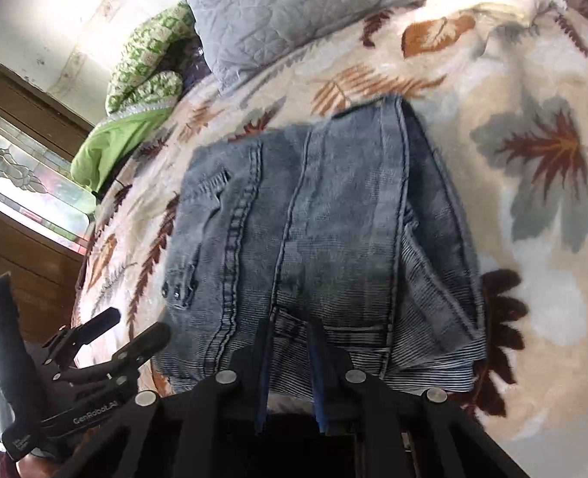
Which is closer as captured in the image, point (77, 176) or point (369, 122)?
point (369, 122)

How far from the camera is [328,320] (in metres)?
0.127

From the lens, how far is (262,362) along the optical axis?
85mm

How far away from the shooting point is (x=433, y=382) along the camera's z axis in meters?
0.102

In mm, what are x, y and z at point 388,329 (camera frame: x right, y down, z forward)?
(43, 40, 109)

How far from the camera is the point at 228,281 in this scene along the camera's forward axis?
0.155m

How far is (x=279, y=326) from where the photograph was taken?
0.440ft

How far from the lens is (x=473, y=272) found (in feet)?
0.320

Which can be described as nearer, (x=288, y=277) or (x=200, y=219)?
(x=288, y=277)

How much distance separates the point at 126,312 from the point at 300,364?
1.028ft

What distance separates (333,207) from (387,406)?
0.107m

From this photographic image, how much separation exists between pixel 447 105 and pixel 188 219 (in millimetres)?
263

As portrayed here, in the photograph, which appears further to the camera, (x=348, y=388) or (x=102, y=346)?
(x=102, y=346)

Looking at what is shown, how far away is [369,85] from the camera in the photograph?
26.3cm

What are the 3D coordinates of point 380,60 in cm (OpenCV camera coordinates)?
(11.4, -23.6, 27.7)

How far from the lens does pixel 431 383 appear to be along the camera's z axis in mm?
102

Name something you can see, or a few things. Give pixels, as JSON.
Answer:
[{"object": "patterned glass window", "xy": [1, 158]}]

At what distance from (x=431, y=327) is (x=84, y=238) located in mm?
1249
